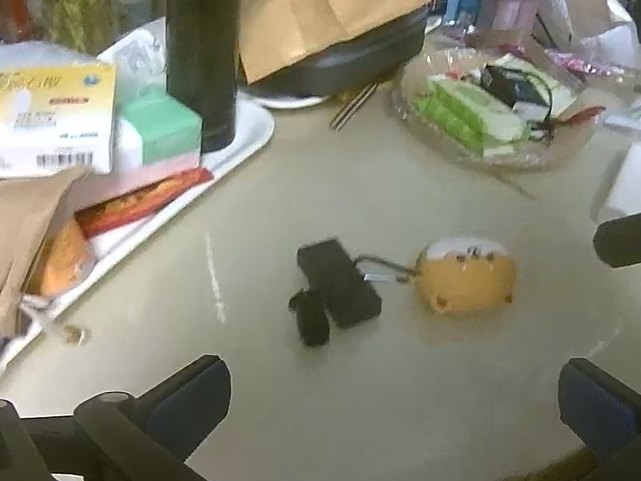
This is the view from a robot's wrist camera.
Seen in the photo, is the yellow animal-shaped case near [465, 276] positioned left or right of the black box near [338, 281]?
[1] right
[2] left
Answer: [1] right
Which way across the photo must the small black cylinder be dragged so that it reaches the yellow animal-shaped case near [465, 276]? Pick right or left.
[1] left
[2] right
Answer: [2] right
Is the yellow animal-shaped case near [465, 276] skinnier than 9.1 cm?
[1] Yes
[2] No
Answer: [1] Yes
